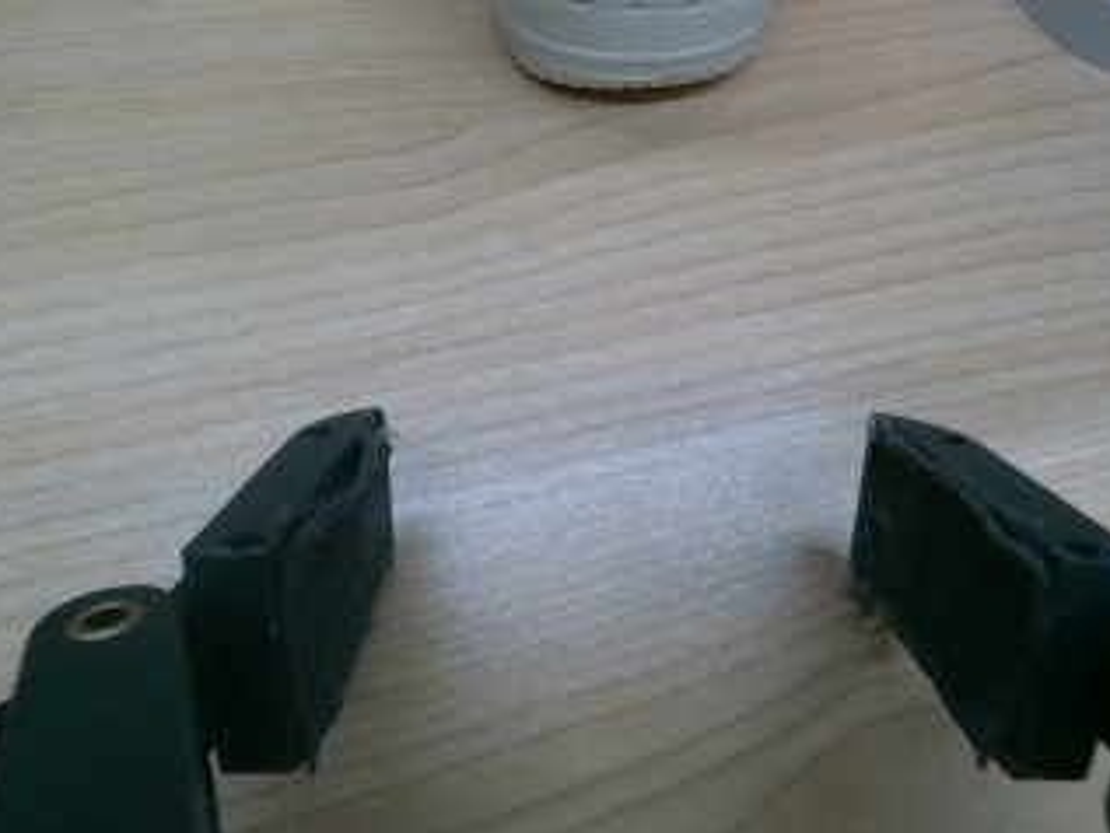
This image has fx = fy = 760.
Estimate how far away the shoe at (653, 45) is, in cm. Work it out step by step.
True size ~ 4.9 cm
Edges: (505, 45), (754, 45)
Apparent size = 754 - 505 = 249 px
Distance = focal length * true size / apparent size = 760 * 4.9 / 249 = 15.0 cm
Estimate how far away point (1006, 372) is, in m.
0.12
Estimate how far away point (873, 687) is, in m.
0.10
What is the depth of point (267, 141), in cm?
14.7
